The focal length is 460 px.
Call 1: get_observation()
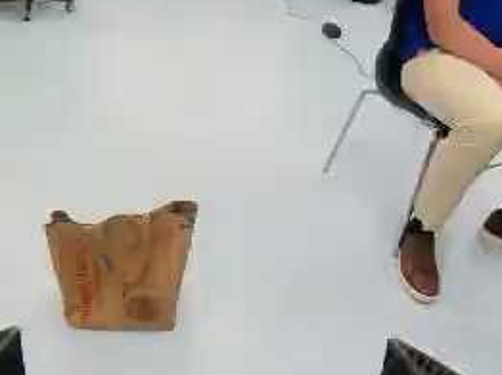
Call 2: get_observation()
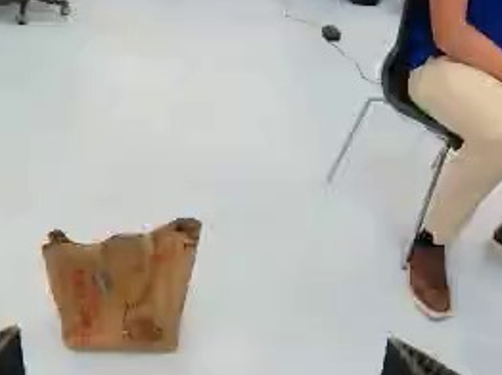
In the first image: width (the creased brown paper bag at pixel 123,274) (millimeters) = 305
